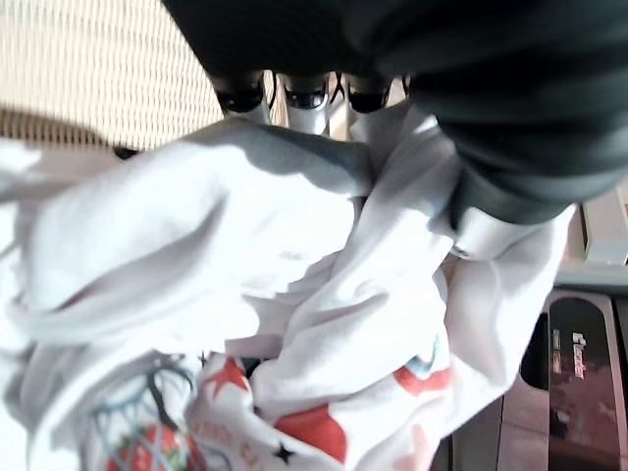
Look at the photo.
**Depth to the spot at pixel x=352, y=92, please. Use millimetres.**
around 116 millimetres

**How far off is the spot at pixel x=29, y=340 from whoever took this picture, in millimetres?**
around 146 millimetres

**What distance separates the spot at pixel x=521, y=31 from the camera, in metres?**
around 0.05 metres

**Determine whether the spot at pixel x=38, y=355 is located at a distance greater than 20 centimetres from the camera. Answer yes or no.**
no

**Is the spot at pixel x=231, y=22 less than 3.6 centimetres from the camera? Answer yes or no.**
no

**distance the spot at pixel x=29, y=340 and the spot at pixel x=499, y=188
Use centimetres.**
around 21 centimetres

